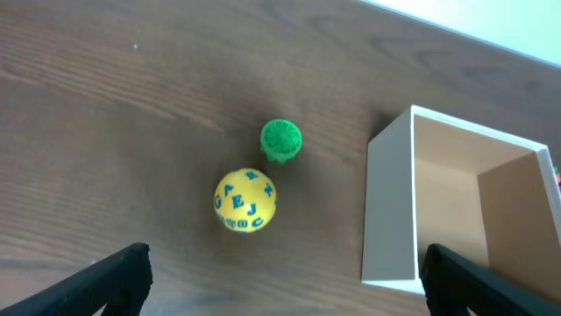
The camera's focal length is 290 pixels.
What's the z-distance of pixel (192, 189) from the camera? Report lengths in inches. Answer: The camera is 12.8 inches from pixel (192, 189).
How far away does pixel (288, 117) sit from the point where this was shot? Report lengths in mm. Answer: 394 millimeters.
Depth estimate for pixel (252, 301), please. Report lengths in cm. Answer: The camera is 29.4 centimeters from pixel (252, 301).
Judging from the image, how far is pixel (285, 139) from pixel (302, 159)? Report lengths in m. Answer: I get 0.041 meters.
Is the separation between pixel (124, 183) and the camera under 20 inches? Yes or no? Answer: yes
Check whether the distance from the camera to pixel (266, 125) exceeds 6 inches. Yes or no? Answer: yes
